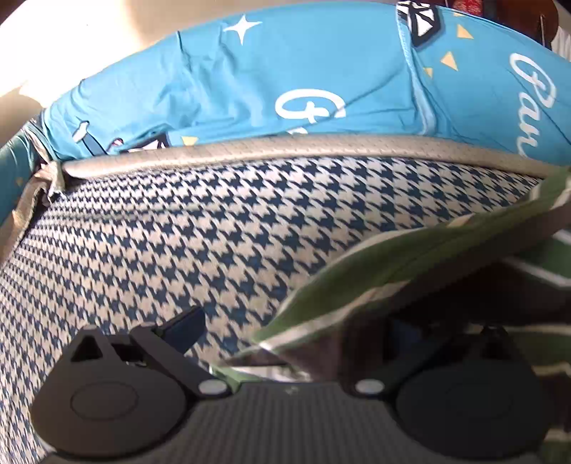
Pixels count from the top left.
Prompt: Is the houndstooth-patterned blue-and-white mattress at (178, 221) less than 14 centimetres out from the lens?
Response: no

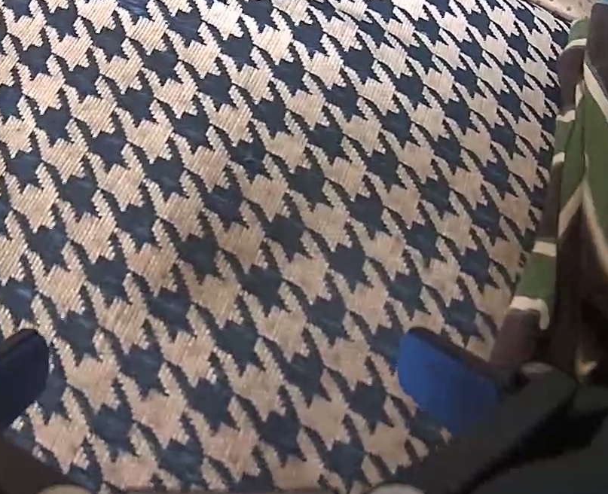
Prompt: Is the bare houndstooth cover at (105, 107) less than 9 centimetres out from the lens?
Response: no

